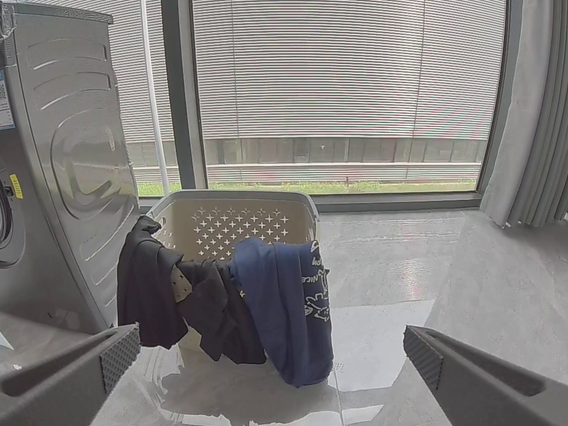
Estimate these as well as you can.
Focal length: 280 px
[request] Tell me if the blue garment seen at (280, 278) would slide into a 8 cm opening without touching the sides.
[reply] No
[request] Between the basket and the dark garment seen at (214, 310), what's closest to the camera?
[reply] dark garment
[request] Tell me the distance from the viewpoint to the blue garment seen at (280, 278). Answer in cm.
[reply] 47.2
